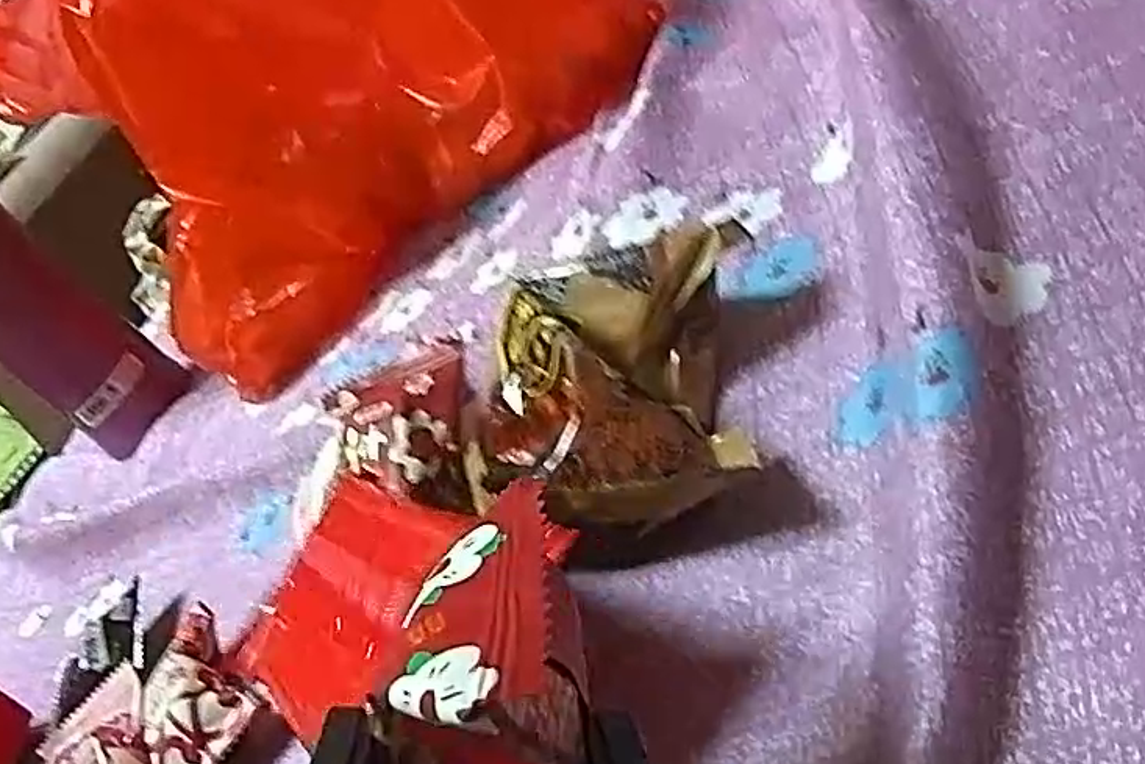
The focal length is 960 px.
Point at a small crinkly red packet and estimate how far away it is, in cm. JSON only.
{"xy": [486, 660], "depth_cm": 11.3}
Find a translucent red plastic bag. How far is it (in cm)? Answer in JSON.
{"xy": [330, 32], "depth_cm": 35.8}
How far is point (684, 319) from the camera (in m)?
0.219
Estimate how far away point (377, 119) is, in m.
0.369
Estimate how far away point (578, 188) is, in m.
0.324
